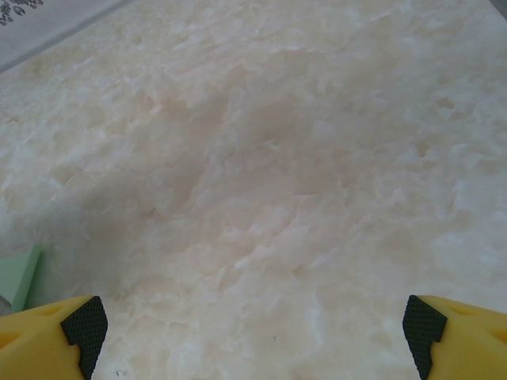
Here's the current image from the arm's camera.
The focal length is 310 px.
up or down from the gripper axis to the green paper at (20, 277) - down
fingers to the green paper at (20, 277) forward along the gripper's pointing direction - 20 cm
